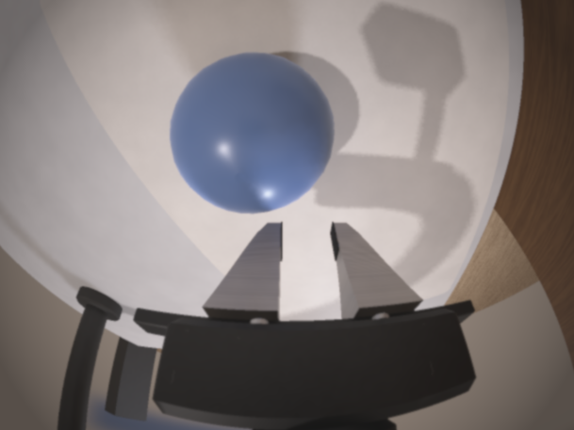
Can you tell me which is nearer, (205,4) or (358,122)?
(205,4)

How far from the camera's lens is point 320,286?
0.244 m

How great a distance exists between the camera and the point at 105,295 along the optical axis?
282 millimetres

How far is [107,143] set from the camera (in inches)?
4.82

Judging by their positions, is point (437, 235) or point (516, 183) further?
point (516, 183)

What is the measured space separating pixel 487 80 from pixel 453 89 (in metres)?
0.031

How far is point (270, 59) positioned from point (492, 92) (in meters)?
0.147

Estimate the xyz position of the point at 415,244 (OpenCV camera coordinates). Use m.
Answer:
(0.122, 0.027, 0.199)

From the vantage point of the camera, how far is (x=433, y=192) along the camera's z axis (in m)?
0.157

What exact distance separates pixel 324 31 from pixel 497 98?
0.124 meters

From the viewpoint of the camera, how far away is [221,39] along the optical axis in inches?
3.50

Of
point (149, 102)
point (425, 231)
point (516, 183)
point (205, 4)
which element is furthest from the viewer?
point (516, 183)

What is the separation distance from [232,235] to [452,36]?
0.679 feet

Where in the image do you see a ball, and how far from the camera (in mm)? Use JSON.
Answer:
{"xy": [252, 133], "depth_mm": 61}

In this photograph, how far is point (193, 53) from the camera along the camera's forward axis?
0.092 m

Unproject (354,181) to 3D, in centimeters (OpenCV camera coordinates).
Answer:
(4.5, -2.3, 15.0)

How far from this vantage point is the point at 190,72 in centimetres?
9.9

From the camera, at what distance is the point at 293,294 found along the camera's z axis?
0.840ft
